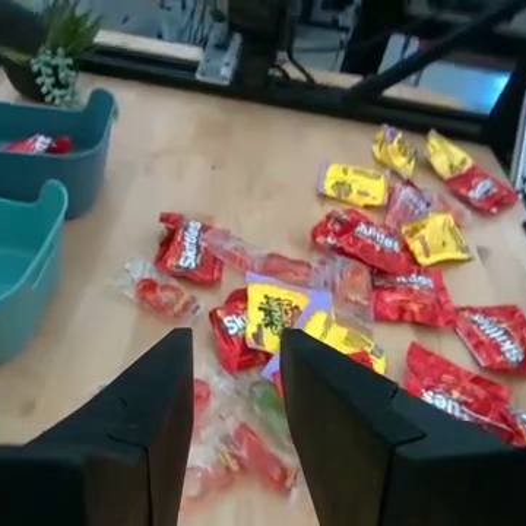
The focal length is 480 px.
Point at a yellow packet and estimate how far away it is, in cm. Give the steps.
Position in the image: (433, 235)
Edges: (424, 218), (445, 261)
Apparent size = sqrt((445 - 424)**2 + (261 - 218)**2) = 48 px
True size ~ 5.0 cm
Depth = focal length * true size / apparent size = 480 * 5.0 / 48 = 50.0 cm
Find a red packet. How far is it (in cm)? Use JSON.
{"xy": [494, 329], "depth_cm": 40.4}
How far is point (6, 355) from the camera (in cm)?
32.9
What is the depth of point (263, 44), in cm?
65.6
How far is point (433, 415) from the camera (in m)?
0.066
